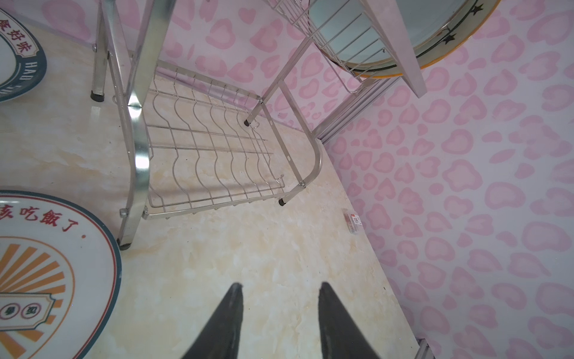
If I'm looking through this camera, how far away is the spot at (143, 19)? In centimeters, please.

about 13.5 centimeters

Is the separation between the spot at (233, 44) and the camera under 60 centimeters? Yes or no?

yes

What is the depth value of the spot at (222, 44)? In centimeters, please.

about 46.0 centimeters

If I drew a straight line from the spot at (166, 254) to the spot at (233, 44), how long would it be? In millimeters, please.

about 437 millimeters

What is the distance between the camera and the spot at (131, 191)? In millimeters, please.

about 176 millimeters

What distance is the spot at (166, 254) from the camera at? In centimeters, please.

about 27.4 centimeters

